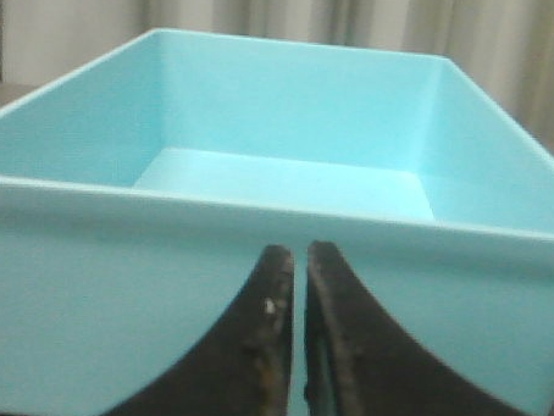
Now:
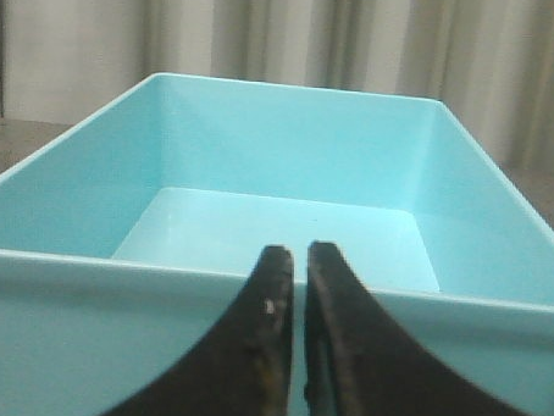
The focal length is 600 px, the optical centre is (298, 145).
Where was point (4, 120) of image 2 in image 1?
[2, 84]
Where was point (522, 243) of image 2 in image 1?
[534, 186]
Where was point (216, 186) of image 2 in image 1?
[218, 146]
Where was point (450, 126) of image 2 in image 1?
[458, 81]
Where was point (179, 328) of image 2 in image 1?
[182, 261]
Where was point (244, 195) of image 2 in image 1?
[247, 156]
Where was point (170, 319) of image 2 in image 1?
[172, 251]
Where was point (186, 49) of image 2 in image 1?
[186, 11]
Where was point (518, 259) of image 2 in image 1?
[529, 203]
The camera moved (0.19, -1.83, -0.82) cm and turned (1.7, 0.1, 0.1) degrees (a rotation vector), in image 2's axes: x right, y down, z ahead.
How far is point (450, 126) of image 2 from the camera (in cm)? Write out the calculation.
In image 1: (458, 81)
Lens distortion: small
With the camera's turn undone = (458, 81) rotated by (-1.7, -0.1, -0.1) degrees = (456, 99)
Disparity in y = 99 - 126 = -27 px
Pixels from centre = 99 - 145 = -46 px
Depth = (focal length * move down - pixels from centre * move ahead) / disparity = (600 * (-1.83) - (-46) * (-0.82)) / (-27) = (-1098 - 37.72) / (-27) = -1135.72 / (-27) = 42.1 cm
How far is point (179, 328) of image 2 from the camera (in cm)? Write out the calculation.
In image 1: (182, 261)
Lens distortion: small
With the camera's turn undone = (182, 261) rotated by (-1.7, -0.1, -0.1) degrees = (180, 280)
Disparity in y = 280 - 328 = -48 px
Pixels from centre = 280 - 145 = 135 px
Depth = (focal length * move down - pixels from centre * move ahead) / disparity = (600 * (-1.83) - 135 * (-0.82)) / (-48) = (-1098 - (-110.7)) / (-48) = -987.3 / (-48) = 20.6 cm
